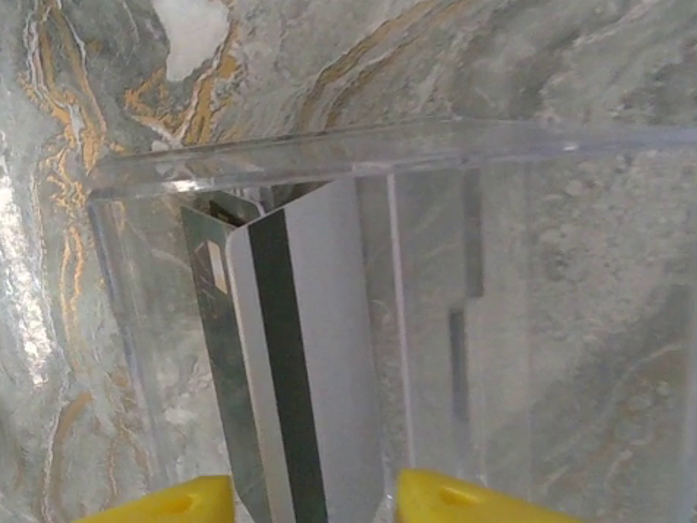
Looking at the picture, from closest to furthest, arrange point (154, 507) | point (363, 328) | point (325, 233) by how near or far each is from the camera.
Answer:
point (154, 507) < point (325, 233) < point (363, 328)

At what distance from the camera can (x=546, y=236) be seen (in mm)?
152

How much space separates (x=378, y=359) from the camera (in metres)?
0.160

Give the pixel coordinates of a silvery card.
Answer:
[341,349]

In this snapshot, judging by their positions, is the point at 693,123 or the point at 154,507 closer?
the point at 154,507

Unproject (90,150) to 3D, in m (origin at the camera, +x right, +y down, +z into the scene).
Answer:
(-0.066, -0.028, 0.142)

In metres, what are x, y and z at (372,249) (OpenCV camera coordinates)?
(0.006, -0.003, 0.151)

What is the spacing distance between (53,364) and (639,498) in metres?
0.178

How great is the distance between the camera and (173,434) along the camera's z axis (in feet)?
0.542

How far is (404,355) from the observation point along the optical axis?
160 millimetres

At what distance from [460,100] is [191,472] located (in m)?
0.130

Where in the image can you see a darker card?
[213,349]

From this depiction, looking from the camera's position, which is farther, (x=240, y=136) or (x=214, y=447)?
(x=214, y=447)

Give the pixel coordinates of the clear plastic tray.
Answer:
[568,292]

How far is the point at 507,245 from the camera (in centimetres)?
15.2

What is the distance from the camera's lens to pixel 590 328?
15.9cm

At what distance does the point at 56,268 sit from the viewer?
150 millimetres

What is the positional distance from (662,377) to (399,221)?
8.7cm

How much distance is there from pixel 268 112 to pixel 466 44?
0.162 feet

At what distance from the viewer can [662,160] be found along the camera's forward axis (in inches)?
5.79
